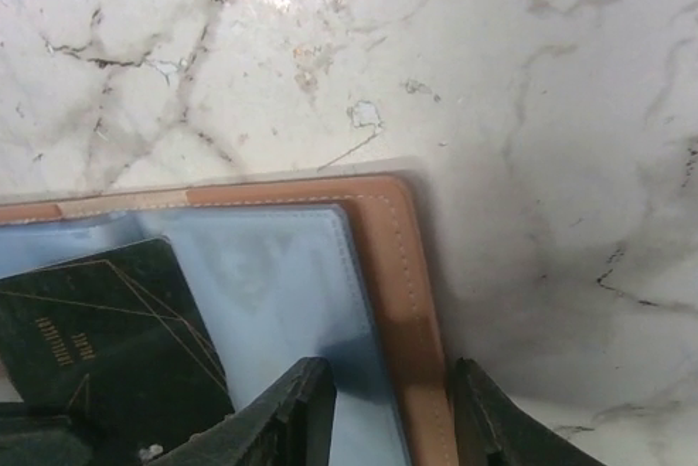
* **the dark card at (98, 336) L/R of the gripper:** left
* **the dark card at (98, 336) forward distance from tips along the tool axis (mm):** 14
